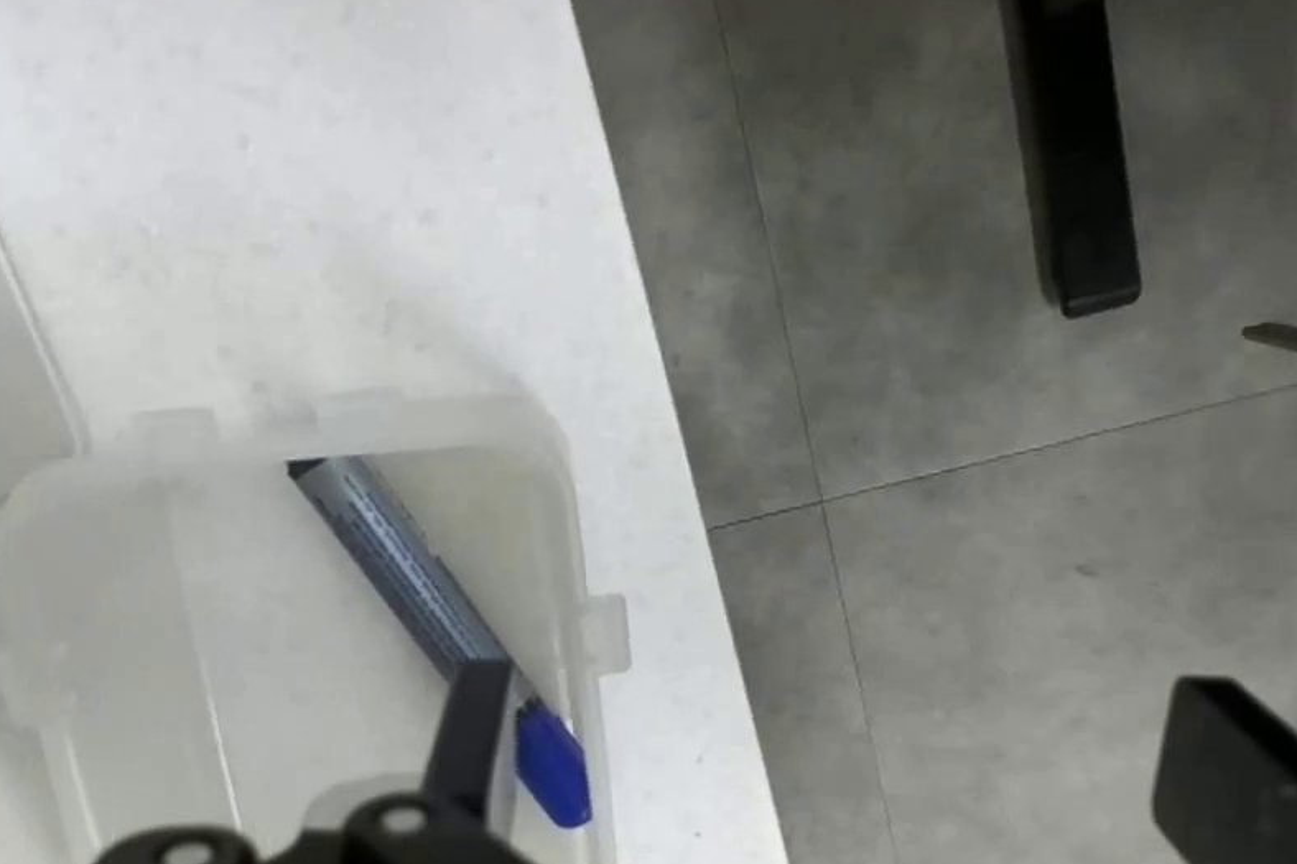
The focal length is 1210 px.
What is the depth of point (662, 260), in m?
1.157
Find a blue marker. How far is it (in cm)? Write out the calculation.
Pixel: (353, 501)
Opposite edges: (322, 459), (590, 816)
Size in the image = √((590 - 322)² + (816 - 459)²) = 446 px
True size ≈ 12.0 cm
Distance = focal length × true size / size in the image = 1210 × 12.0 / 446 = 32.6 cm
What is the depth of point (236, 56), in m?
0.291
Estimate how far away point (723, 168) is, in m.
1.132
